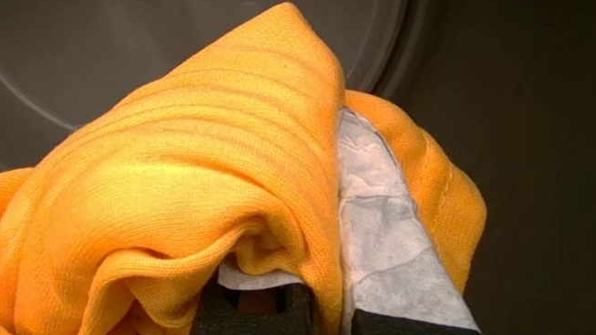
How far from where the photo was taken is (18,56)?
0.675 metres

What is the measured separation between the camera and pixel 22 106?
685 mm

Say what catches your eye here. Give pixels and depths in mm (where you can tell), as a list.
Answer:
- cloth (108, 249)
- grey drum (35, 2): 667 mm

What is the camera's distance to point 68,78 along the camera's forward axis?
27.10 inches

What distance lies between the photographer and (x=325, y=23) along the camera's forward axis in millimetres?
681

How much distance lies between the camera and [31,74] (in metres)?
0.681

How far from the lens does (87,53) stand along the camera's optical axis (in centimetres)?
68.6

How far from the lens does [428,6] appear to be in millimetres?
631

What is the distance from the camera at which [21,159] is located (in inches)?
26.87

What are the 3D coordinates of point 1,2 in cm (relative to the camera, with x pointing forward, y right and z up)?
(66.1, -34.1, 19.0)
